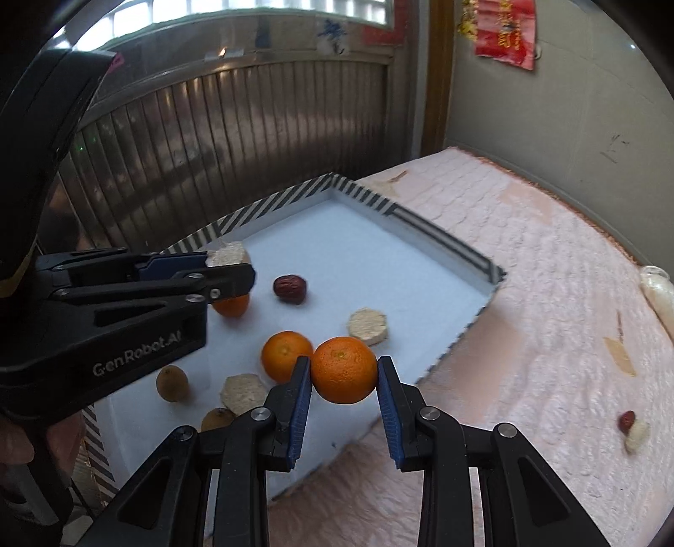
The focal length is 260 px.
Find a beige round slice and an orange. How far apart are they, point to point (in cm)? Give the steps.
Beige round slice: pixel (366, 325), depth ≈ 17.0 cm
Orange: pixel (342, 363), depth ≈ 10.8 cm
Gap across the image ≈ 1.9 cm
Depth gap = 17.0 − 10.8 = 6.2 cm
Total distance = √(gap across the image² + depth gap²) = √(1.9² + 6.2²) = 6.5 cm
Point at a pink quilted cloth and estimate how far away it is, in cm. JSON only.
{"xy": [534, 365], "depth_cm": 16.0}
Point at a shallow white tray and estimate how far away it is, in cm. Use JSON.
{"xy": [359, 249], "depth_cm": 24.2}
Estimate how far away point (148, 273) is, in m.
0.11
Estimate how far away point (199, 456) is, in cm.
6.0
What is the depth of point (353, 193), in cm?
26.9
